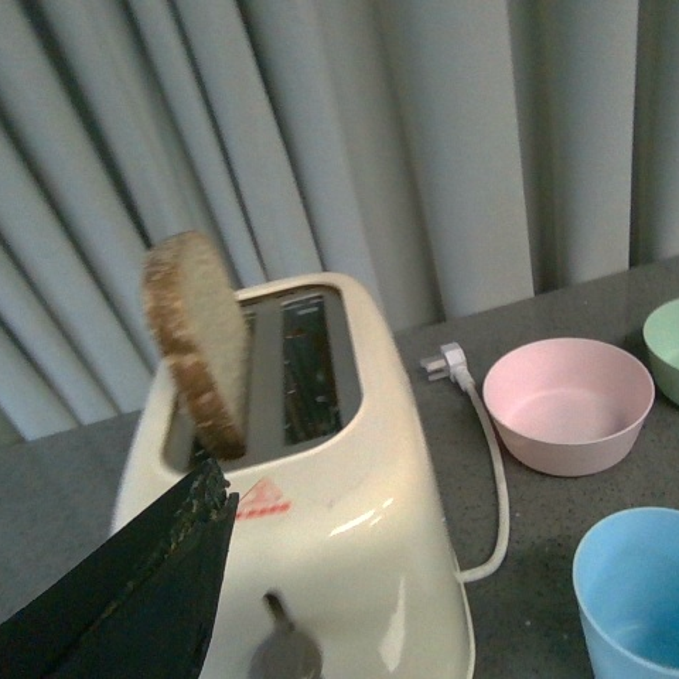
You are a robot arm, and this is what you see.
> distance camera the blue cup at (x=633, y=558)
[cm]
Depth: 27.5cm.
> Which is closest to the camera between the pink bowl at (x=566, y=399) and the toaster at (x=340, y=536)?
Pretty sure it's the toaster.
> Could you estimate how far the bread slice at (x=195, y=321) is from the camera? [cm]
It's about 24.7cm away.
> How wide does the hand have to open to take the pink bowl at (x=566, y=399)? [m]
Approximately 0.109m.
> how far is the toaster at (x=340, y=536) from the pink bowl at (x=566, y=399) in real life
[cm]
It's about 29.8cm.
